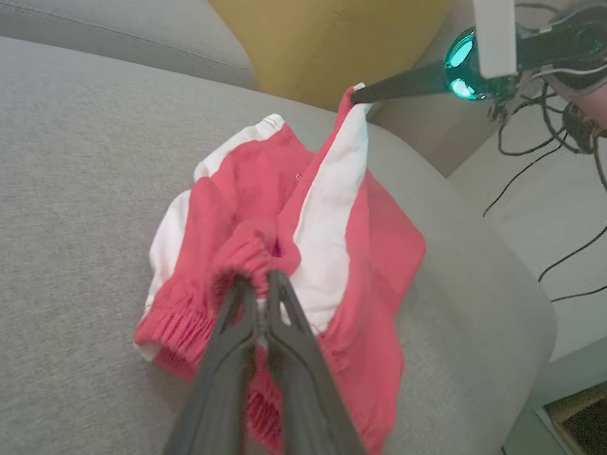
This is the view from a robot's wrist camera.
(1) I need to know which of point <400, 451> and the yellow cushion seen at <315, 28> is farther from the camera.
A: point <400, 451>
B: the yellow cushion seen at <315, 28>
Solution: B: the yellow cushion seen at <315, 28>
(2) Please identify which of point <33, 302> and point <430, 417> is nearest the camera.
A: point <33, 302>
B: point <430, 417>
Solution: A: point <33, 302>
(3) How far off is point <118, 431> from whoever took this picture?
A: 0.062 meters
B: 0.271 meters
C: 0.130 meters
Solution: C: 0.130 meters
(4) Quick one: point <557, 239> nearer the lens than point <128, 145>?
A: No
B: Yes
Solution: A: No
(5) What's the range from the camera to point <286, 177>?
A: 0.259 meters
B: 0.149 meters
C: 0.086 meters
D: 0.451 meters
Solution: A: 0.259 meters
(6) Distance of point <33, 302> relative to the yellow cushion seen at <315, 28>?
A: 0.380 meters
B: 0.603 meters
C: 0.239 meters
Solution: B: 0.603 meters
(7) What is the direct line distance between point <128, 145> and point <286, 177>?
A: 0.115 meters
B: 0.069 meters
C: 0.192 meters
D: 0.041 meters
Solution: A: 0.115 meters
